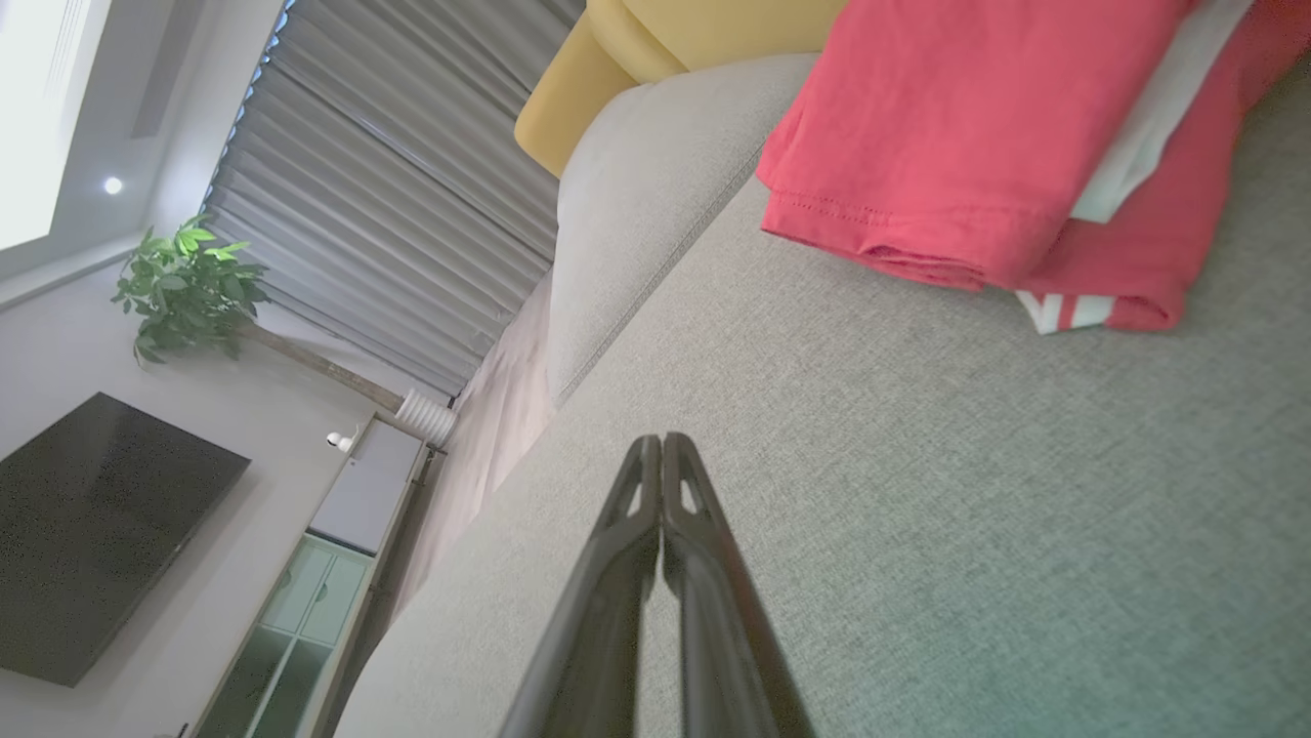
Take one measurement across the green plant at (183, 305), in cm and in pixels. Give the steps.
Real size ≈ 74.5 cm
Edges: (153, 362), (217, 245)
Size in the image = √((217 − 153)² + (362 − 245)²) = 133 px
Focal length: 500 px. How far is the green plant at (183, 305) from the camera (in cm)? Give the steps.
Distance = focal length × real size / size in the image = 500 × 74.5 / 133 = 280.1 cm
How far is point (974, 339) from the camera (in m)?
0.158
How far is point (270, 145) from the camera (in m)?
3.105
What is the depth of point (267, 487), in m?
2.570
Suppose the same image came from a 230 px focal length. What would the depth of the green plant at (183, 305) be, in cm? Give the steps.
Distance = focal length × real size / size in the image = 230 × 74.5 / 133 = 128.8 cm
